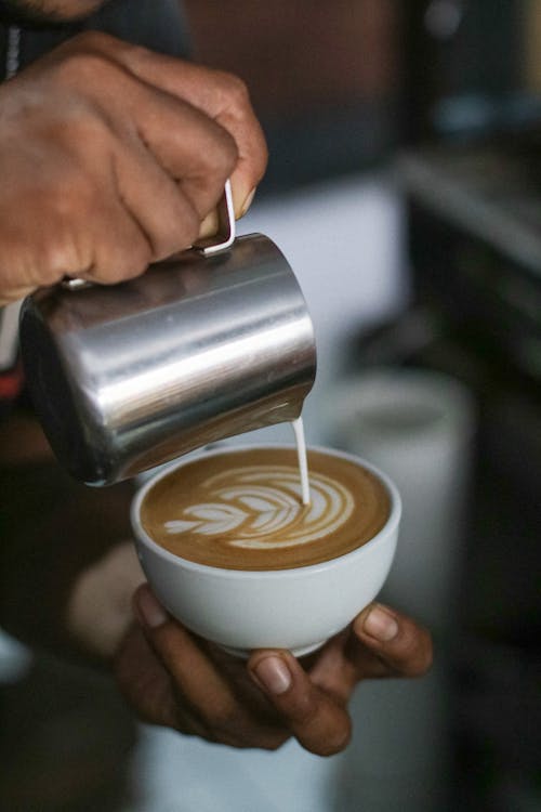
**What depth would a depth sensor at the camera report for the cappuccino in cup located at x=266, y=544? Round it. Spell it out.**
Twenty-two inches.

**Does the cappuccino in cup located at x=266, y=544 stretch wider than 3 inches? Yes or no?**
Yes.

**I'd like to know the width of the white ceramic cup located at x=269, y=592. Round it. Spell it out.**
Three inches.

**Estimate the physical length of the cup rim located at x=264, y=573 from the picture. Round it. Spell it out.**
Four inches.

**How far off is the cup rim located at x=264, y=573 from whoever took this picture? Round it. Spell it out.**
Twenty-one inches.

